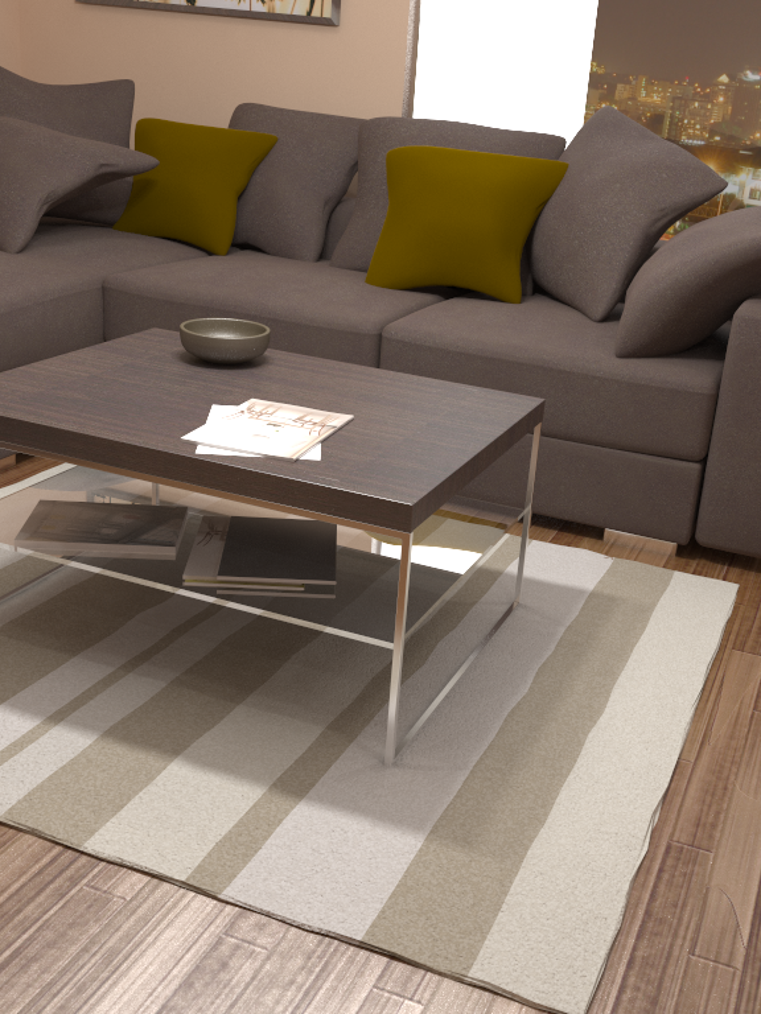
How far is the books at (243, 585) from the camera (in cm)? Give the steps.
Edges: (182, 583), (304, 588)
True size ~ 26.4 cm
Size in pixels = sqrt((304 - 182)**2 + (588 - 583)**2) = 122 px
Focal length ~ 1170 px
Depth = focal length * true size / size in pixels = 1170 * 26.4 / 122 = 253.2 cm
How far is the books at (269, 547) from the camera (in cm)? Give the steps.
Edges: (224, 548), (336, 553)
True size ~ 24.5 cm
Size in pixels = sqrt((336 - 224)**2 + (553 - 548)**2) = 112 px
Depth = focal length * true size / size in pixels = 1170 * 24.5 / 112 = 255.9 cm
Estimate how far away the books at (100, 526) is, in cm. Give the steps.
Edges: (21, 526), (181, 534)
True size ~ 35.6 cm
Size in pixels = sqrt((181 - 21)**2 + (534 - 526)**2) = 160 px
Depth = focal length * true size / size in pixels = 1170 * 35.6 / 160 = 260.3 cm
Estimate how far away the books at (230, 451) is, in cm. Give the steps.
Edges: (196, 441), (321, 448)
True size ~ 25.9 cm
Size in pixels = sqrt((321 - 196)**2 + (448 - 441)**2) = 125 px
Depth = focal length * true size / size in pixels = 1170 * 25.9 / 125 = 242.4 cm
